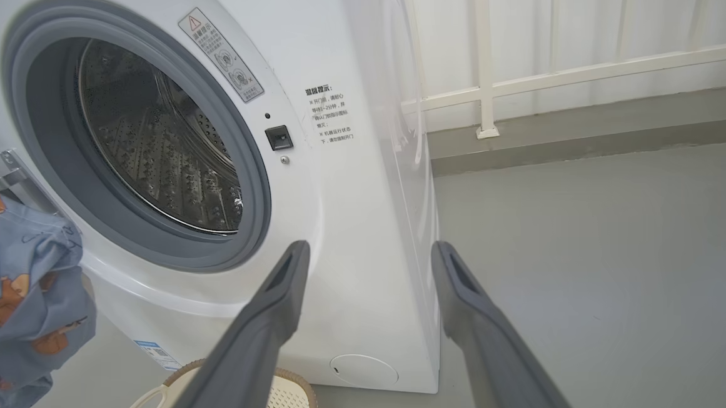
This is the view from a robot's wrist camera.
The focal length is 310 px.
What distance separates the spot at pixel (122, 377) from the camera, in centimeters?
66.5 cm
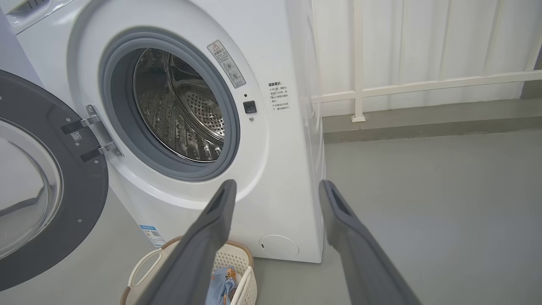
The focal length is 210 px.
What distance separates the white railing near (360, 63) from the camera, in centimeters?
94.3 cm
